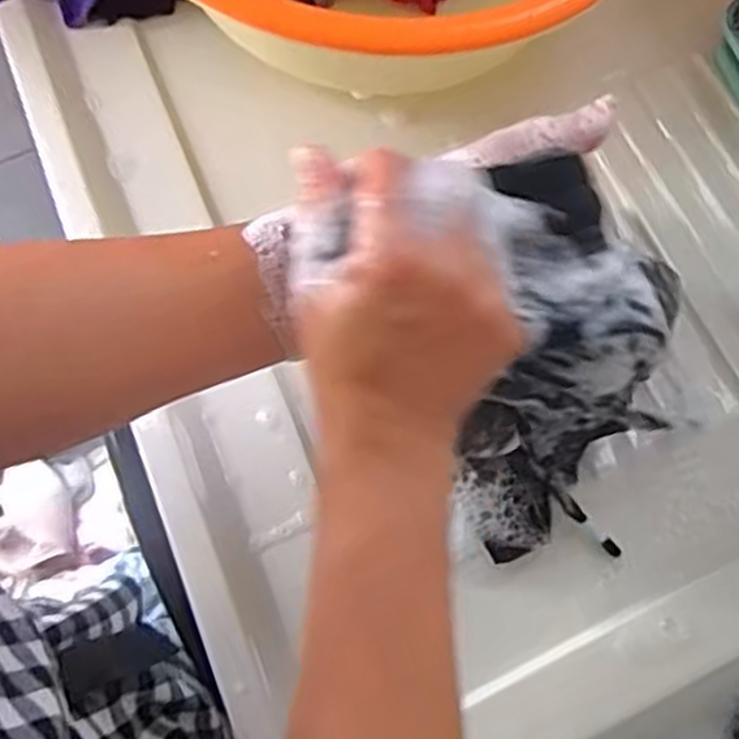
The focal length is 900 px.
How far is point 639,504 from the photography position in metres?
0.489

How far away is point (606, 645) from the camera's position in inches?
18.12

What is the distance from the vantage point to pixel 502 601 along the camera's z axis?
0.484 meters

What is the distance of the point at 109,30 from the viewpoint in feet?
2.116

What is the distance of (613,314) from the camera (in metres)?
0.382

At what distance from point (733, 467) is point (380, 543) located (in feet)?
0.833

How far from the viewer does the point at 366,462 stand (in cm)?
33.9

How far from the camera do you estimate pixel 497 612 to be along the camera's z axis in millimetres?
483

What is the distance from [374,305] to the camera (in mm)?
330

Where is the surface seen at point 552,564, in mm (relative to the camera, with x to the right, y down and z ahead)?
(102, 104, 486)

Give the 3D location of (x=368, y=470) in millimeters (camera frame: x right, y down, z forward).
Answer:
(3, 36, 339)

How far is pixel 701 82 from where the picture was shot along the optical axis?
0.566 meters

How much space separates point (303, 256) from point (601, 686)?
269mm

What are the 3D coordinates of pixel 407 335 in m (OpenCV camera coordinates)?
(0.017, -0.014, 0.333)
